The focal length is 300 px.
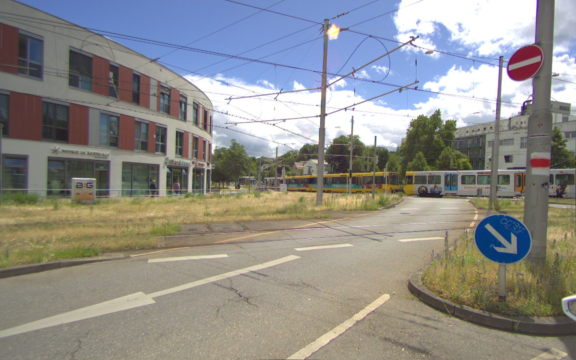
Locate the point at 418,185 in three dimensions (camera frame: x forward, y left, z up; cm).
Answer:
(4001, -1745, -38)

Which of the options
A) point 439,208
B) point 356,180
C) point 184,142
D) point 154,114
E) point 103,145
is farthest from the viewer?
point 356,180

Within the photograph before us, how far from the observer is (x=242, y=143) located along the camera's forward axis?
4653 cm

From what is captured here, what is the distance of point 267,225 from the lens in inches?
379

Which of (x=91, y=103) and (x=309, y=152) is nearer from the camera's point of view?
(x=91, y=103)

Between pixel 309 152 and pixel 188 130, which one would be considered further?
pixel 309 152

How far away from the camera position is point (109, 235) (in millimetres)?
7343

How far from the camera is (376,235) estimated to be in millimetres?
8083

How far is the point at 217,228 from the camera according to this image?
29.3 feet

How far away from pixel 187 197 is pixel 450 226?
645 inches

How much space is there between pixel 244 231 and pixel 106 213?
712cm

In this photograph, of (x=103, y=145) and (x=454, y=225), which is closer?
(x=454, y=225)

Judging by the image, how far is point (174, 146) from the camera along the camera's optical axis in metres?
32.0

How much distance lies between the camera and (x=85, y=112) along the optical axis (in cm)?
2274

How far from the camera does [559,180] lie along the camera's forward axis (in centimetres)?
3257

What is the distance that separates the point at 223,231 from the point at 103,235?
10.1 ft

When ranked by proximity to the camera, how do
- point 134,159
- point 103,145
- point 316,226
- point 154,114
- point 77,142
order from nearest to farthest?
point 316,226 < point 77,142 < point 103,145 < point 134,159 < point 154,114

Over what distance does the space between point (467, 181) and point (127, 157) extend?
125 feet

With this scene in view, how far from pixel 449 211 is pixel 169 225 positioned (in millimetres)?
13481

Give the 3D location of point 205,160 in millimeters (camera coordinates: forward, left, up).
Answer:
(41104, 11746, 2833)

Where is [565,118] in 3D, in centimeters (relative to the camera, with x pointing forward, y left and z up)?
(5551, -5169, 1141)

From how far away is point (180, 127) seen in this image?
33.0m

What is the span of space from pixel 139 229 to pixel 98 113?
20.2 m
